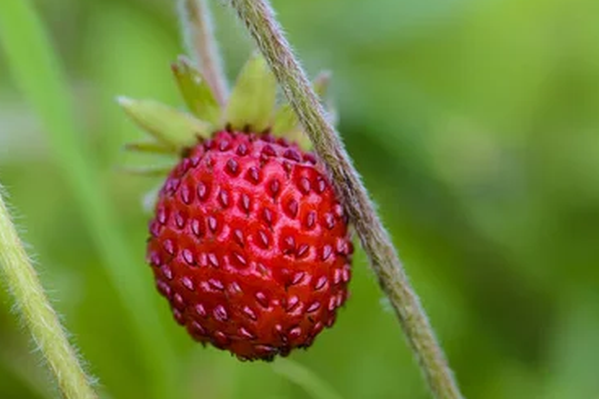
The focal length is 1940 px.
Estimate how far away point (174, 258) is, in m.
0.108
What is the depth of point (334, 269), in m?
0.107
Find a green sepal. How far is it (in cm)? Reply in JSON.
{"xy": [166, 122], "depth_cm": 11.2}
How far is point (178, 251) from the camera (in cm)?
10.8
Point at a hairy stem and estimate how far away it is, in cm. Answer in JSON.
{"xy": [199, 23], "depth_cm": 11.2}
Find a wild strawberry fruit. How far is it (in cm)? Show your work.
Pixel: (244, 222)
Endpoints: (186, 62), (284, 355)
Size in pixels = sqrt((284 - 186)^2 + (355 - 62)^2) = 309 px
Physical size ≈ 1.7 cm
Depth = focal length * physical size / size in pixels = 1940 * 1.7 / 309 = 10.7 cm
